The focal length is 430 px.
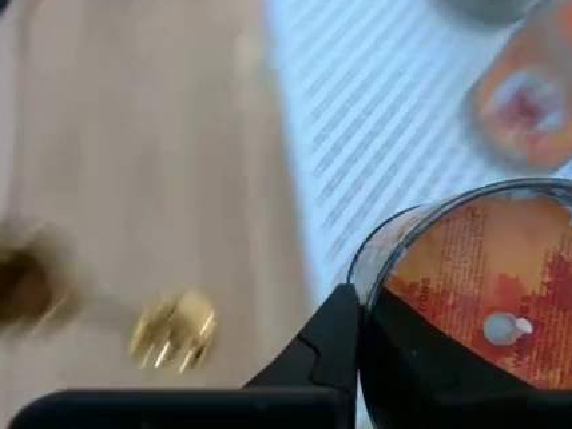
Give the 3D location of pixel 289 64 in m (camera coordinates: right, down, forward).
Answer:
(0.003, -0.093, 0.272)

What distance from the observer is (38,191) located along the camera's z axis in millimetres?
374

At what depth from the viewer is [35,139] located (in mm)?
389

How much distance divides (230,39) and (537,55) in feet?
1.040

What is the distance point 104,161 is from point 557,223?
364mm

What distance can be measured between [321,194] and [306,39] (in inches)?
4.22

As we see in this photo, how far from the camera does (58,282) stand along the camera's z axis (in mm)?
351

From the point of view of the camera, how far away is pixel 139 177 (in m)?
0.385

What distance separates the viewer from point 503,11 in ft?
0.899

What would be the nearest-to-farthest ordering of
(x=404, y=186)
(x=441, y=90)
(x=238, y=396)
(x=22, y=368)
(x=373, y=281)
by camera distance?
1. (x=238, y=396)
2. (x=373, y=281)
3. (x=404, y=186)
4. (x=441, y=90)
5. (x=22, y=368)

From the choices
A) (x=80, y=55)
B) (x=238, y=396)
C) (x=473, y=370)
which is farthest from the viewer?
(x=80, y=55)

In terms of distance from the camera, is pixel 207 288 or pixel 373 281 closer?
pixel 373 281

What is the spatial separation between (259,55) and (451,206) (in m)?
0.373

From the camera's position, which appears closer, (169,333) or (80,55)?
(169,333)

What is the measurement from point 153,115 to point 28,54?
13.0 cm

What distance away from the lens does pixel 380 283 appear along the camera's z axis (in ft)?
0.306

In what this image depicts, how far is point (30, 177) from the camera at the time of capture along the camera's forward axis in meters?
0.378

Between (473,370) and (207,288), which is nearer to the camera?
(473,370)

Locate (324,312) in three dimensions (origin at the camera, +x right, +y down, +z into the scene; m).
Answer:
(0.008, 0.020, 0.086)

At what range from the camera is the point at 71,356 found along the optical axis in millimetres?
334

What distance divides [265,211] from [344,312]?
30.0cm

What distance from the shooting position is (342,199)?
0.806ft

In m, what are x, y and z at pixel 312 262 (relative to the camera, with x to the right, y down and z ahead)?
(0.014, 0.026, 0.233)
